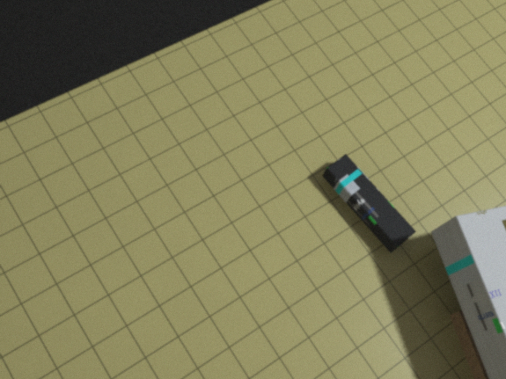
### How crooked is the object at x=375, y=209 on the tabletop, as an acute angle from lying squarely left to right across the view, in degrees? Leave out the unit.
51

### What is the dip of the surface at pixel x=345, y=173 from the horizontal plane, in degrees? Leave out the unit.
0

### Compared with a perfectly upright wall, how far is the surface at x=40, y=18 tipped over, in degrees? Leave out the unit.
90

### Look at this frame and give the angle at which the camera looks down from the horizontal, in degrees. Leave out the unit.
67

